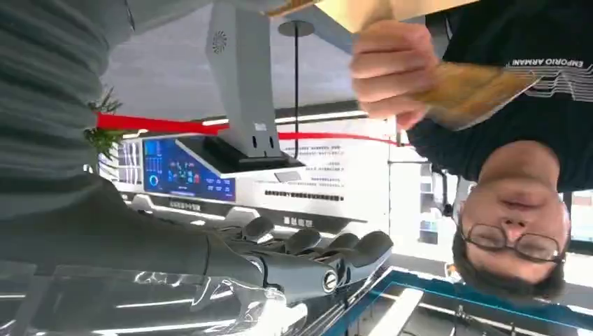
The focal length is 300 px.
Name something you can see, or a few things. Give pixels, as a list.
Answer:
- card (464,92)

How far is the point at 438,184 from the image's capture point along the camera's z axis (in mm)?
2000

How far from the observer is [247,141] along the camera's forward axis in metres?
1.203
